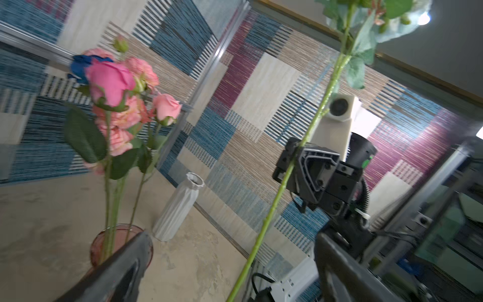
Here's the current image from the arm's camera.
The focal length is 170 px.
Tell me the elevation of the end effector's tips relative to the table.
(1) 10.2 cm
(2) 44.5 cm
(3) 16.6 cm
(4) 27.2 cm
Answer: (2) 44.5 cm
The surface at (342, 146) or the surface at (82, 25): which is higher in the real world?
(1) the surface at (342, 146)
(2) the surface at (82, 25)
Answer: (1) the surface at (342, 146)
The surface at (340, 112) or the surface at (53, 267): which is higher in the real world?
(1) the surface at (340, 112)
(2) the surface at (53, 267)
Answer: (1) the surface at (340, 112)
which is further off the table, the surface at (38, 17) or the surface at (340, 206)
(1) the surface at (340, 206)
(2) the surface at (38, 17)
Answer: (1) the surface at (340, 206)
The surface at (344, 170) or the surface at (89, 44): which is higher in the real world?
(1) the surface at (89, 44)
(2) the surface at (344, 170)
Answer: (2) the surface at (344, 170)
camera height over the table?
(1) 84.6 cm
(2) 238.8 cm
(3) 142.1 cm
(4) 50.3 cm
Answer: (4) 50.3 cm
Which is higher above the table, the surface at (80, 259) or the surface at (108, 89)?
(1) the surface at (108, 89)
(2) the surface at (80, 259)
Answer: (1) the surface at (108, 89)
